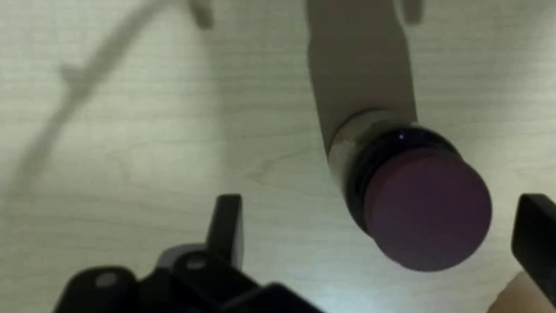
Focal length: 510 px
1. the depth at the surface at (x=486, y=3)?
23.8 cm
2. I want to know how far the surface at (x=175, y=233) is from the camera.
25.8 cm
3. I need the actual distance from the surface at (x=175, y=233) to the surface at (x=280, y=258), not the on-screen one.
5.5 cm
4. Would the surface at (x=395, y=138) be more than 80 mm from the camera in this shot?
yes
